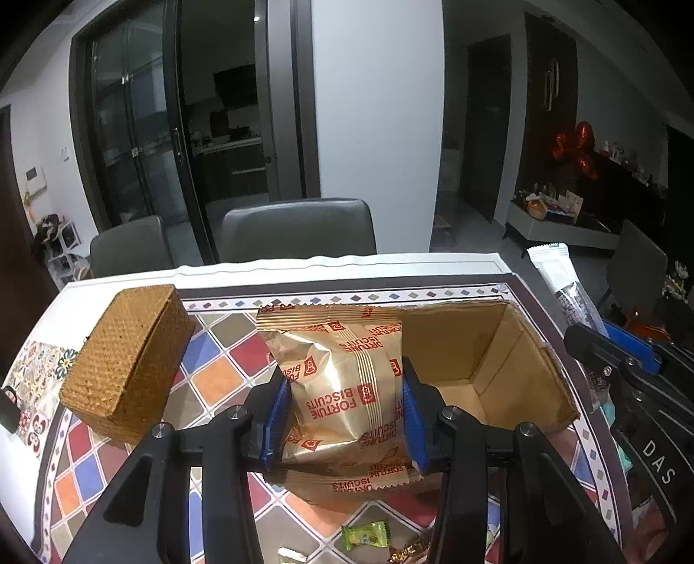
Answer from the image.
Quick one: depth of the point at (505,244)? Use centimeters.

211 cm, roughly.

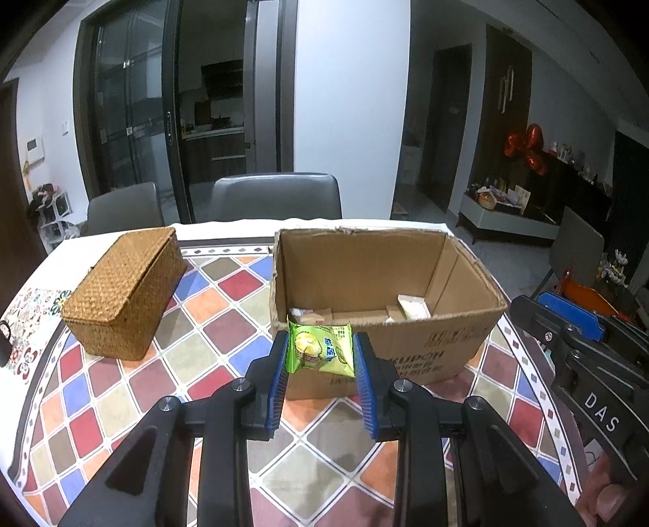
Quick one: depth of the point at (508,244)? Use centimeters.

214 cm, roughly.

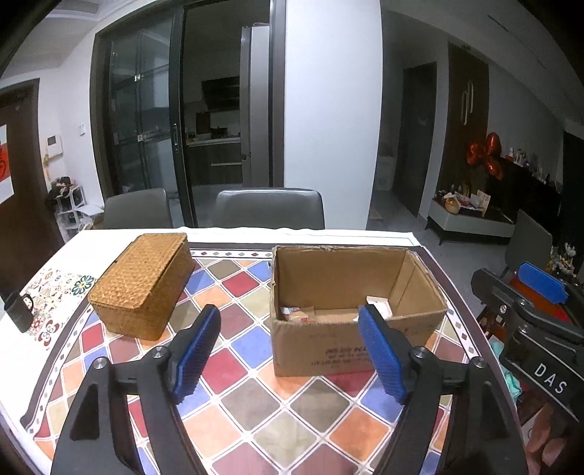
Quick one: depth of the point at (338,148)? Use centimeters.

125 cm, roughly.

